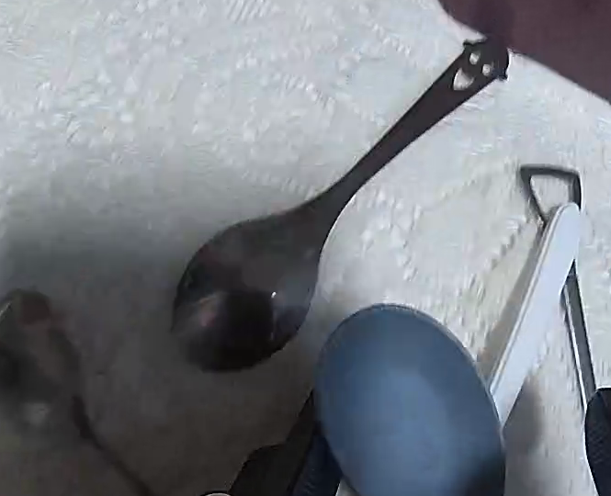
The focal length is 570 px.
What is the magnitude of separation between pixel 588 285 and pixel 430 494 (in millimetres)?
90

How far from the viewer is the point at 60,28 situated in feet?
0.461

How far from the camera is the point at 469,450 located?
101mm

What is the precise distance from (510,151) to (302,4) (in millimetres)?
78

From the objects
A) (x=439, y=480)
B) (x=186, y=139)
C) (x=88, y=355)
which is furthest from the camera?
(x=186, y=139)

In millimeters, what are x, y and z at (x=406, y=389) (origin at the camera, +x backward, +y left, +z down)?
(-101, -18, 26)

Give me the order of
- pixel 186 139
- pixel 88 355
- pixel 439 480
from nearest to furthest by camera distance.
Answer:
pixel 439 480 → pixel 88 355 → pixel 186 139

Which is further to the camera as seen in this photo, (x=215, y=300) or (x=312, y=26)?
(x=312, y=26)

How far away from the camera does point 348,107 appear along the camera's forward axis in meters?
0.153

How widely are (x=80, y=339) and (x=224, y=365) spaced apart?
34mm

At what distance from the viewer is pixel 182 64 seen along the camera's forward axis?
14.5 cm

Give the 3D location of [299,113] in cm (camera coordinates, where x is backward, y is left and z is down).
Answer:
(-14.9, 0.2, -3.6)

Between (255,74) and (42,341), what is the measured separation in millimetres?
87

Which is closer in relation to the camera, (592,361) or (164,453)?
(164,453)

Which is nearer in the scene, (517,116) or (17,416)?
(17,416)

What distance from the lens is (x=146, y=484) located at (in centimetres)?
11.3

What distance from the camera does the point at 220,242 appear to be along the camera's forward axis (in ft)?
0.426

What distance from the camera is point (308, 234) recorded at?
0.133 meters

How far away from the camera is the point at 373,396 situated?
100 millimetres

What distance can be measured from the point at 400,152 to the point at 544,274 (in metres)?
0.054

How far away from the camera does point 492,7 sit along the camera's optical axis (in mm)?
162

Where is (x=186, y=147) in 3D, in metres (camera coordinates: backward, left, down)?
(-0.139, 0.031, -0.025)

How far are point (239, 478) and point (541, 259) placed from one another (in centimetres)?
10.6
